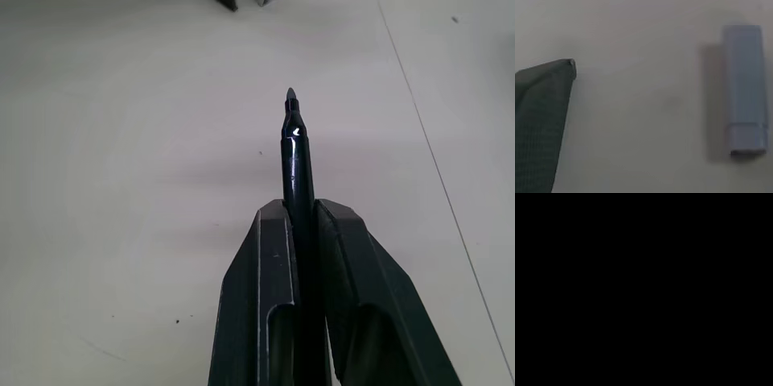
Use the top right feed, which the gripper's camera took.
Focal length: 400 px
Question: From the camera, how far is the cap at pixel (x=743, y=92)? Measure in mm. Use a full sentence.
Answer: Along the camera's viewing axis, the cap at pixel (x=743, y=92) is 98 mm out.

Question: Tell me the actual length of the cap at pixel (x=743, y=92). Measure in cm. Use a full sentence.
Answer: The estimated length of the cap at pixel (x=743, y=92) is 3.4 cm.

